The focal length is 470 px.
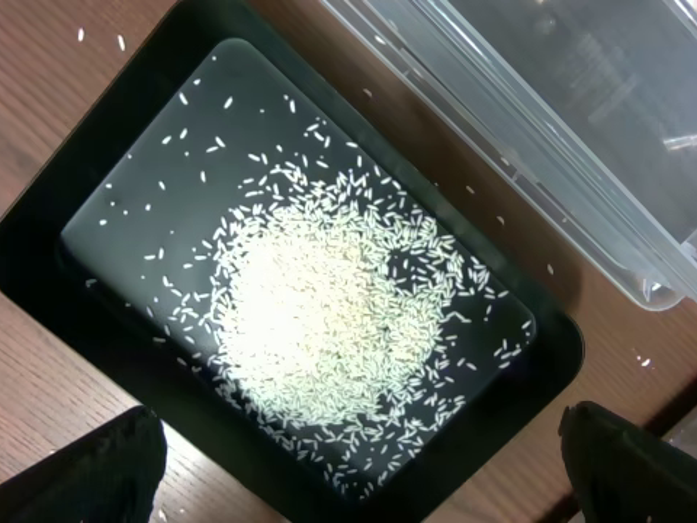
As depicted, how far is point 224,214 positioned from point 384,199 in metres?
0.091

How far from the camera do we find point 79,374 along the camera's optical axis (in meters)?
0.292

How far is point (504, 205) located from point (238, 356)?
0.592 feet

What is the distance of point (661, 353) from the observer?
286 mm

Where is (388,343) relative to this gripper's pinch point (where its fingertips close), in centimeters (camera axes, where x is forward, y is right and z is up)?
(18.8, 2.3, -1.5)

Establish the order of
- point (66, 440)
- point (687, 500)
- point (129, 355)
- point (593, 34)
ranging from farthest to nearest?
point (66, 440), point (129, 355), point (593, 34), point (687, 500)

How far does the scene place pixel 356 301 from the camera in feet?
0.912

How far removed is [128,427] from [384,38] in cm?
23.2

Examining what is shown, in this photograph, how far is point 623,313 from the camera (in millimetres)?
282

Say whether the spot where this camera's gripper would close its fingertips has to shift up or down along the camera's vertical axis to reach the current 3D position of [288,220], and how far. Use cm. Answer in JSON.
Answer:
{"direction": "up", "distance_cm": 5.7}

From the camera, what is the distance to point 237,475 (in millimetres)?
273

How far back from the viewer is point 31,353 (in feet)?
0.951

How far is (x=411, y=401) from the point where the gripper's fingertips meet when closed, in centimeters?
20.6

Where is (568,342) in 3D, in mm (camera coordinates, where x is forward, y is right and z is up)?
(256, 121, -44)

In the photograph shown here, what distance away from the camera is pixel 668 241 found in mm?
176

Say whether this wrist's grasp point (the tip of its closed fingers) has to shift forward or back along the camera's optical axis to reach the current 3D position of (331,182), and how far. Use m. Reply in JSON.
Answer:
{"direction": "forward", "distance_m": 0.170}

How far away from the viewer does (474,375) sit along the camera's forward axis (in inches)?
11.33

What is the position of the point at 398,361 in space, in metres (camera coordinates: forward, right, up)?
(0.285, 0.030, -0.060)

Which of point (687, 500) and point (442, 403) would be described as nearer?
point (687, 500)

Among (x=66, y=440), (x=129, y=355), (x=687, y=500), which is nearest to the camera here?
(x=687, y=500)

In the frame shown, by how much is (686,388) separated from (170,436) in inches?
12.88

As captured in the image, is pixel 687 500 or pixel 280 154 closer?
pixel 687 500

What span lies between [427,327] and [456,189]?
0.272ft

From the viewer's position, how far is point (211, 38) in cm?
24.8

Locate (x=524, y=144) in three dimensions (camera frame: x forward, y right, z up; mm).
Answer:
(259, 98, 65)

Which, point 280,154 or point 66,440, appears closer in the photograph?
point 280,154

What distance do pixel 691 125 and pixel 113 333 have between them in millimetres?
351
